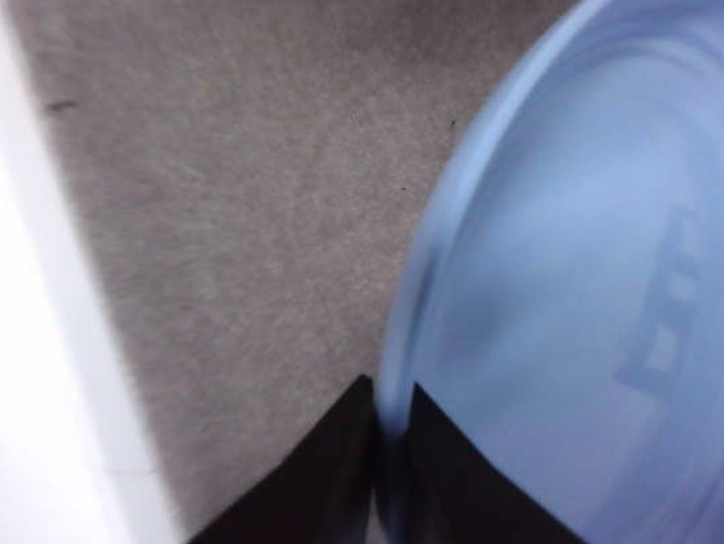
### The blue plate at pixel (x=614, y=281) — depth?
It's roughly 16.3 cm from the lens.

### The point at (x=10, y=511) is how far from the camera?
Depth: 20.5 cm.

### please estimate depth for the point at (x=404, y=511)
About 10.1 cm from the camera.

